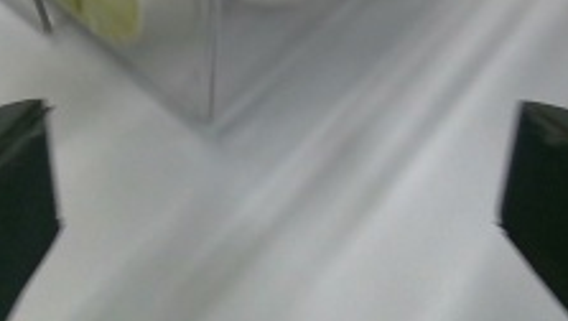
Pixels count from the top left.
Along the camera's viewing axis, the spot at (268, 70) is 16.7 centimetres out.
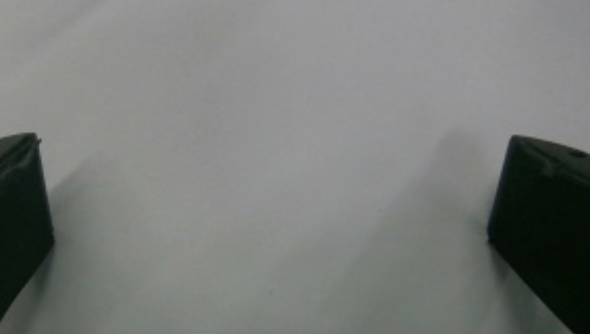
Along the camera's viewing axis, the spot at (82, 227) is 9.3 centimetres out.
